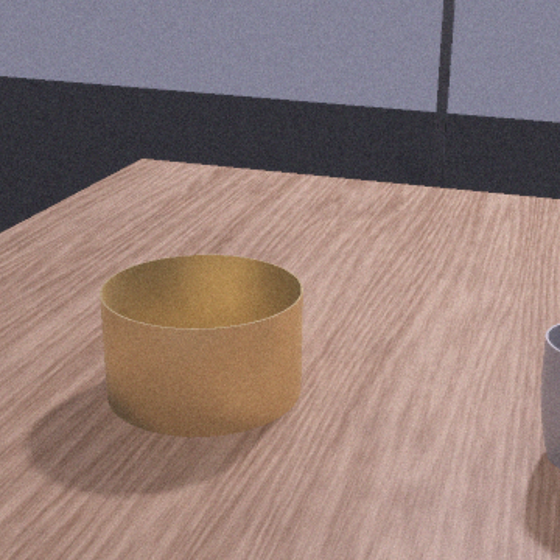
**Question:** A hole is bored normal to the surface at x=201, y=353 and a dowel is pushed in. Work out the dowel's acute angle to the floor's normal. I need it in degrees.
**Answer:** 90

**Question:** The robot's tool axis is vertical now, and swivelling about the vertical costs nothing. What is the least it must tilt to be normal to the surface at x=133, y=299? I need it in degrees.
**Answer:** 90

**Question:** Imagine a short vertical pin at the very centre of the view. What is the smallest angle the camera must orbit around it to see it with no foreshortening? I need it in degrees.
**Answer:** 21

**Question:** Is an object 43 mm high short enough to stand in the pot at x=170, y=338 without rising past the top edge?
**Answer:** Yes

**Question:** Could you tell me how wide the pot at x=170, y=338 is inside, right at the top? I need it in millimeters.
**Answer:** 122

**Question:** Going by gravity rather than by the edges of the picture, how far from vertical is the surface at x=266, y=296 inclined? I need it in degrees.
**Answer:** 0

